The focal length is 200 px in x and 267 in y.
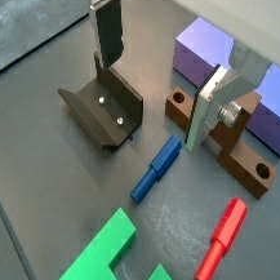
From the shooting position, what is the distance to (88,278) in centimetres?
22.7

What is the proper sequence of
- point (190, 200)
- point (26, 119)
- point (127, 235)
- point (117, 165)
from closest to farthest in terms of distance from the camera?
point (127, 235)
point (190, 200)
point (117, 165)
point (26, 119)

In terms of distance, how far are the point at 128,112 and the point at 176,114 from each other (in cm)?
8.3

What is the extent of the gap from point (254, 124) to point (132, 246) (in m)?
0.243

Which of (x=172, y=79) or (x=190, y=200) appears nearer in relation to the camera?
(x=190, y=200)

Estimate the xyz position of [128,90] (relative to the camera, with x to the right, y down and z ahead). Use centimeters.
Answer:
(-1.9, -5.9, 32.4)

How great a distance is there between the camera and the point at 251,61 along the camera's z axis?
85 mm

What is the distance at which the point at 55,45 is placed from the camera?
0.437 m

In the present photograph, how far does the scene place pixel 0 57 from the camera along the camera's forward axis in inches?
15.52

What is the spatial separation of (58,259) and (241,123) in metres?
0.269

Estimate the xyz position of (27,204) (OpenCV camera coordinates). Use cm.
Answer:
(-16.4, 7.1, 29.2)

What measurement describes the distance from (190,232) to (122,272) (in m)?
0.099

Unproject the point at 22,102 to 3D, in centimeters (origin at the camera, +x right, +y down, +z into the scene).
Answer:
(-21.9, -5.3, 37.1)

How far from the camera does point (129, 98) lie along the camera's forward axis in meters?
0.331

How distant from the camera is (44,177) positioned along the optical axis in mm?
309

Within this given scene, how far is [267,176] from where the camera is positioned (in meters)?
0.285

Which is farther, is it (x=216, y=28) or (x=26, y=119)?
(x=216, y=28)

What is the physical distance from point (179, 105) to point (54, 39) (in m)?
0.310

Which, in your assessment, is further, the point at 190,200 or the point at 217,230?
the point at 190,200

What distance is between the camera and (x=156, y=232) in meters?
0.277

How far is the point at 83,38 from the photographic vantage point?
44.8 centimetres

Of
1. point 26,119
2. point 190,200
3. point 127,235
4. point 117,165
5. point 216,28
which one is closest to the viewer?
point 127,235

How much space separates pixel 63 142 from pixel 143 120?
139 millimetres
